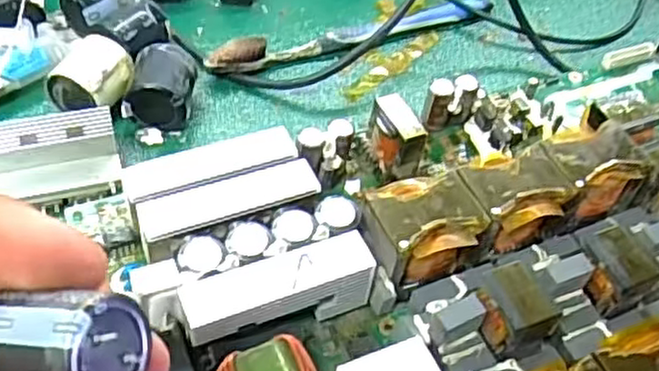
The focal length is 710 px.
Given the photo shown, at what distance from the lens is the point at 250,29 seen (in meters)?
0.41

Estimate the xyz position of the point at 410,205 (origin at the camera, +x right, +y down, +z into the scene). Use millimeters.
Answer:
(31, 8, 274)

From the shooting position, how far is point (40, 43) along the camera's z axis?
0.35 metres

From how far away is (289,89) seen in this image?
371mm

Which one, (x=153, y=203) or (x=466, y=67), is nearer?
(x=153, y=203)

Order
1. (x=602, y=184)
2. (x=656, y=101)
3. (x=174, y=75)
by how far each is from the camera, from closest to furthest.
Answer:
(x=602, y=184) → (x=174, y=75) → (x=656, y=101)

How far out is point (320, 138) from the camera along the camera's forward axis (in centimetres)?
30.6

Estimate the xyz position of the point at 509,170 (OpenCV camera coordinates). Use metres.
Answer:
(0.073, -0.006, 0.291)

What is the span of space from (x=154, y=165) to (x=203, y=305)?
2.86 inches

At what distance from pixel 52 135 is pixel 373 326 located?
157mm

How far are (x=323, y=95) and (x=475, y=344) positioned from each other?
0.16 metres

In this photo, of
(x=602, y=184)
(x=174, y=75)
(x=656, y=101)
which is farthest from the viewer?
(x=656, y=101)

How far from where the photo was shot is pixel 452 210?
0.28 meters

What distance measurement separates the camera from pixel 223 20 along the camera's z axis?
1.342 ft

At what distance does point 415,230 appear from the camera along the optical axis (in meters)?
0.27

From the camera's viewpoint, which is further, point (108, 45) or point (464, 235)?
point (108, 45)

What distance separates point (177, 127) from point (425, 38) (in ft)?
0.52

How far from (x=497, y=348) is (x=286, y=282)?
0.271 ft

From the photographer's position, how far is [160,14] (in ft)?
1.20

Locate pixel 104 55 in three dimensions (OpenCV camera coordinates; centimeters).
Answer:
(-10.7, -6.2, 33.4)

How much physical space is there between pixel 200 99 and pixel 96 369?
0.27 m

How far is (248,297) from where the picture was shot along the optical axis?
0.25 meters

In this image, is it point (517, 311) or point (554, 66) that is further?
point (554, 66)
